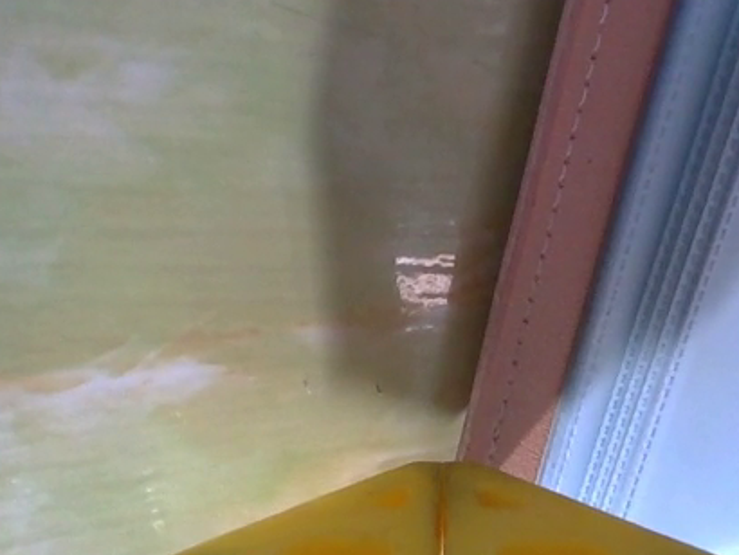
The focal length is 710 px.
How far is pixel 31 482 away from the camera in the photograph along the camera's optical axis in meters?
0.08

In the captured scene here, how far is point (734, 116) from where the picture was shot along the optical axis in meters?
0.08

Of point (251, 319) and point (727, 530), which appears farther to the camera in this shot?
point (727, 530)

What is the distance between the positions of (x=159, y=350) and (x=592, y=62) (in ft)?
0.18

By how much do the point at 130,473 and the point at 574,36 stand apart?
0.07 meters

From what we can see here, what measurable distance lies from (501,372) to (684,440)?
0.104 feet

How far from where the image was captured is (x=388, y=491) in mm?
83

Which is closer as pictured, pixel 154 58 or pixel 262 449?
pixel 154 58

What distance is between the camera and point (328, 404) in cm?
8.9

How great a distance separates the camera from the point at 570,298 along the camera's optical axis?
3.40 inches

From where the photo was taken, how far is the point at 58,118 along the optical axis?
0.206 ft

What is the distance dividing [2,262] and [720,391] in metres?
0.09

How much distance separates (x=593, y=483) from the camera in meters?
0.10

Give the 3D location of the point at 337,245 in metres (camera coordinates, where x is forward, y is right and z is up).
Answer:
(0.079, -0.003, 0.004)

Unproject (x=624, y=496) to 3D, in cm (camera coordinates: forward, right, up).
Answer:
(10.1, 3.7, -3.2)

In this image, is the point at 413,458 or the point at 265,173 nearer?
the point at 265,173

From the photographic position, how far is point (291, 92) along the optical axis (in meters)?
0.07
